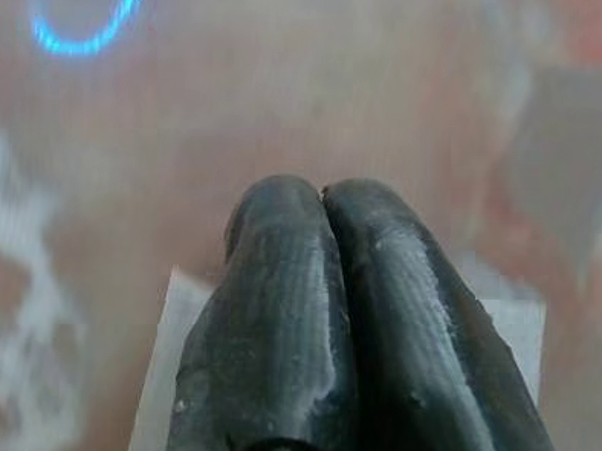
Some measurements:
Could you check if the surface at [346, 210] is closer to the camera than 5 centimetres? -> no
From the camera, how far is the surface at [226, 132]? -> 12.6 centimetres
Would you say the surface at [115, 450] sits under 6.8 centimetres away from the camera? -> no
I'd like the distance from the camera to the surface at [129, 100]. -> 12.0 centimetres
